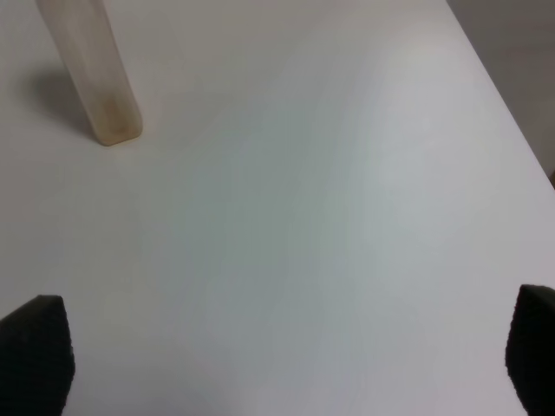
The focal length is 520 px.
How far from the camera would you say point (455, 107) is? [mm] A rough figure will do.
487 mm
Give me the depth of point (473, 166). [mm] A rough figure will do.
442 mm
Let me know the depth of point (275, 79). [mm] A rough figure will do.
513 mm
In this image, is point (438, 393) over 200 mm away from the camera?
yes
Work out how far point (397, 120) is from the camera's viewpoint. [mm] A rough figure will do.
478 mm
